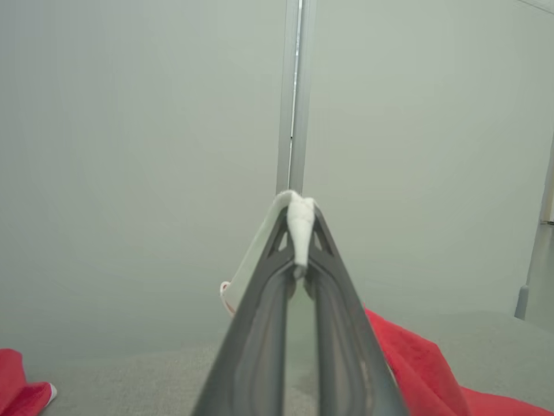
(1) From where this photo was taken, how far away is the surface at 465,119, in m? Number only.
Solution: 0.830
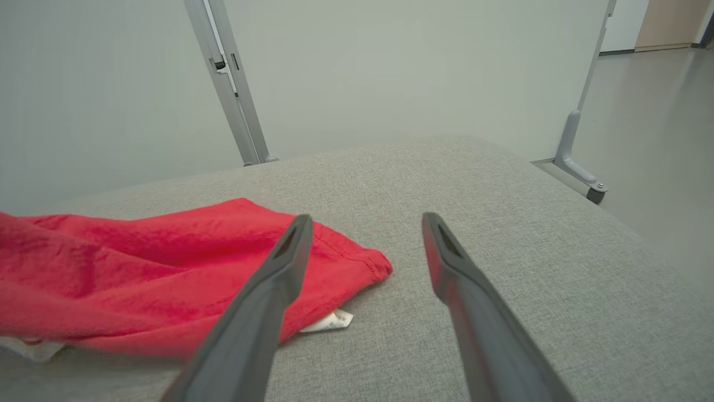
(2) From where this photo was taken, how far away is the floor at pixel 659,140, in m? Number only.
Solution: 1.195
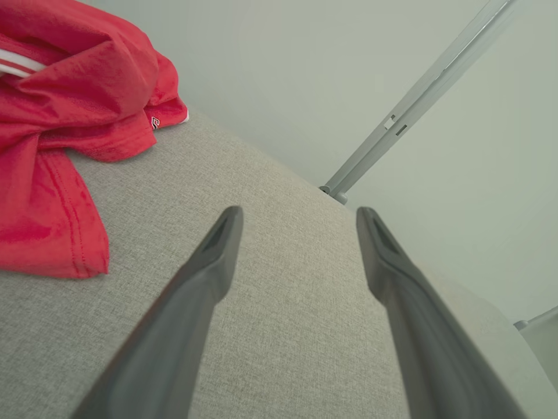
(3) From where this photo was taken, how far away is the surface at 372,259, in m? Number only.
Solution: 0.086
